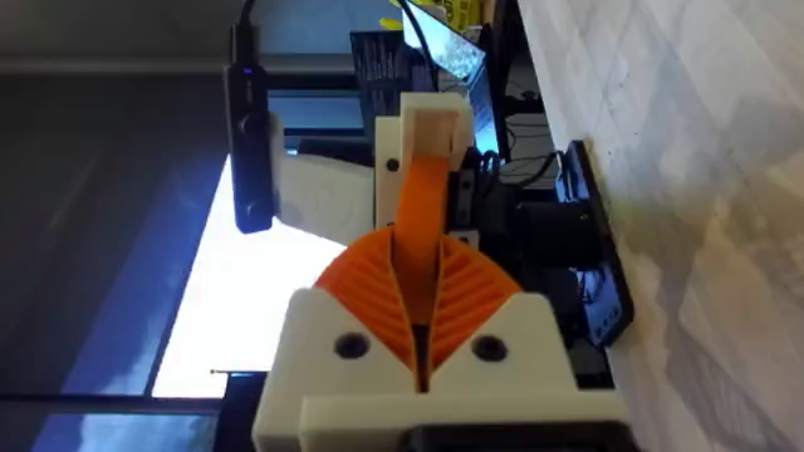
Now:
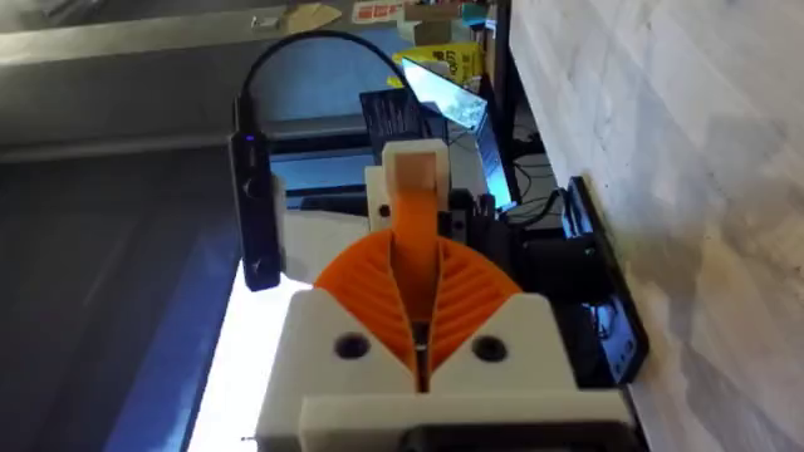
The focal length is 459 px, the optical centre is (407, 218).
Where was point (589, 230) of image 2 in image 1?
[585, 196]
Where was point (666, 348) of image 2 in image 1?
[652, 319]
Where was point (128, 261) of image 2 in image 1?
[96, 189]
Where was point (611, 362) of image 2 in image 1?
[592, 326]
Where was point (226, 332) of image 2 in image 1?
[198, 267]
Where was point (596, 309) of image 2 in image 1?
[583, 274]
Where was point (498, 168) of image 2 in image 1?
[489, 125]
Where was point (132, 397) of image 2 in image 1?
[99, 325]
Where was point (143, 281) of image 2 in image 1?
[112, 211]
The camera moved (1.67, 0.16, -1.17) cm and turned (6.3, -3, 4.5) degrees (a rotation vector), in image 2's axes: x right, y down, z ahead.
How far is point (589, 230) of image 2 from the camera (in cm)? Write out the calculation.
Same point in image 1: (585, 196)
Lens distortion: small
Corrected for the turn = (585, 196) rotated by (-6.3, 3, -4.5) degrees = (613, 231)
Disparity in x = 613 - 589 = 24 px
Pixels from centre = 613 - 407 = 206 px
Depth = (focal length × move right - pixels from centre × move ahead) / disparity = (459 × 1.67 - 206 × (-1.17)) / 24 = (766.53 - (-241.02)) / 24 = 1007.55 / 24 = 42.0 cm
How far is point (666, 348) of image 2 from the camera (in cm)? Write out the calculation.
Same point in image 1: (652, 319)
Lens distortion: small
Corrected for the turn = (652, 319) rotated by (-6.3, 3, -4.5) degrees = (701, 355)
Disparity in x = 701 - 666 = 35 px
Pixels from centre = 701 - 407 = 294 px
Depth = (focal length × move right - pixels from centre × move ahead) / disparity = (459 × 1.67 - 294 × (-1.17)) / 35 = (766.53 - (-343.98)) / 35 = 1110.51 / 35 = 31.7 cm
